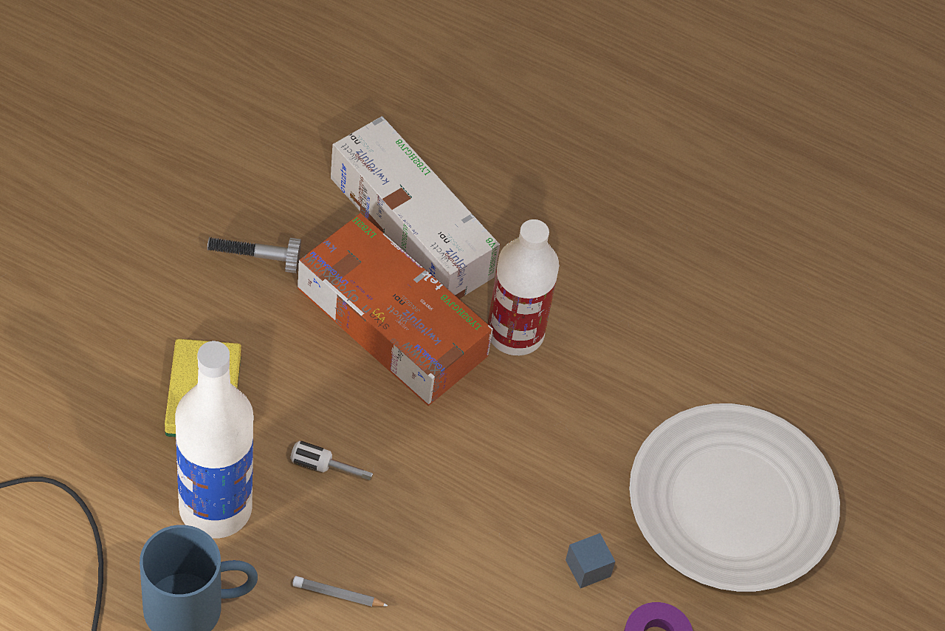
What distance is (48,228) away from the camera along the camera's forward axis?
8.644ft

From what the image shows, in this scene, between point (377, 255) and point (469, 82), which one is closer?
point (377, 255)

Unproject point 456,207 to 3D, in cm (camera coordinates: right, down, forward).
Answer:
(-1.8, -11.9, 261.6)

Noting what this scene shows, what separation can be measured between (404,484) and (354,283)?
228 mm

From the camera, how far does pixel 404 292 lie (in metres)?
2.560

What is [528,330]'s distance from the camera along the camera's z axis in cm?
255.6

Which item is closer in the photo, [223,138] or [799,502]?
[799,502]

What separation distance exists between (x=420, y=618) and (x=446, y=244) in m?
0.423

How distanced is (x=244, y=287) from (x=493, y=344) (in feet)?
0.927

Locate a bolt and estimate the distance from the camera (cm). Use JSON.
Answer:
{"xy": [261, 250], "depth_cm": 261.2}

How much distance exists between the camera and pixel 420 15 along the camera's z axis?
2844 millimetres

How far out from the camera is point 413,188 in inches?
103.32

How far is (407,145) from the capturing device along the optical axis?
2.655m

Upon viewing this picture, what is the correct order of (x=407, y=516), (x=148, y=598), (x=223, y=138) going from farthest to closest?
(x=223, y=138)
(x=407, y=516)
(x=148, y=598)

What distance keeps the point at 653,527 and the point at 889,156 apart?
1.957 feet

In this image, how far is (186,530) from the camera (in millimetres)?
2338

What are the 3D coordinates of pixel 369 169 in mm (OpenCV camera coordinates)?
(-114, -162, 2633)

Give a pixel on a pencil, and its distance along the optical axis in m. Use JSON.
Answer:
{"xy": [337, 592], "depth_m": 2.415}

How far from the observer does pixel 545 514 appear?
2.495 m
